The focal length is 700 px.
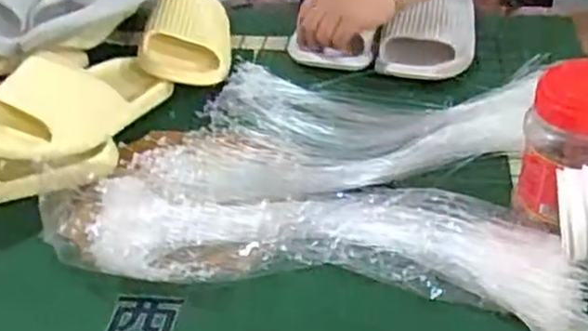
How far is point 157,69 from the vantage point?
851 millimetres

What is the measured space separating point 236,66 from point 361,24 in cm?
15.9

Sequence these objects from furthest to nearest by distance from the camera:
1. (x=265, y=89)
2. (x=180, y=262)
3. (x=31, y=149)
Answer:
(x=265, y=89) > (x=31, y=149) > (x=180, y=262)

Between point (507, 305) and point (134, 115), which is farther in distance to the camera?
point (134, 115)

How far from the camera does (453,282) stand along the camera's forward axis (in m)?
0.540

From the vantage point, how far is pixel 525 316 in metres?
0.511

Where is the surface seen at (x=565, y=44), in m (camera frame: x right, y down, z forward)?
(0.360, -0.160, 0.930)

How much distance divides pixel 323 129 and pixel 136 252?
30.0 centimetres

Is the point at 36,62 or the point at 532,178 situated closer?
the point at 532,178

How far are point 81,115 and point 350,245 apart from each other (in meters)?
0.334

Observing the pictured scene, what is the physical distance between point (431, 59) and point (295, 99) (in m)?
0.179

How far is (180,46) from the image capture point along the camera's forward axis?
0.864 meters

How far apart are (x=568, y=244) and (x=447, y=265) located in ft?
0.308

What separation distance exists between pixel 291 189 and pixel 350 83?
200 mm

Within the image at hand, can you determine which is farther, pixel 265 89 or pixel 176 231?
pixel 265 89

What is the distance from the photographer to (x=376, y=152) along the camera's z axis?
0.735 m

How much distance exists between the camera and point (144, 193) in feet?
1.986

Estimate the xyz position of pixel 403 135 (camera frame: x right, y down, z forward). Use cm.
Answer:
(11.8, -3.2, 75.4)

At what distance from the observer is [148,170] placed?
684 millimetres

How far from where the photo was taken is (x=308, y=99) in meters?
0.824

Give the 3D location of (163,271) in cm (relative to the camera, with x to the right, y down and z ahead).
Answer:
(-10.4, 8.5, 56.5)

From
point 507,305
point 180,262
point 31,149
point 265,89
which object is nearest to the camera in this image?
point 507,305

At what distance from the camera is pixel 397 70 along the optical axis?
85.0cm
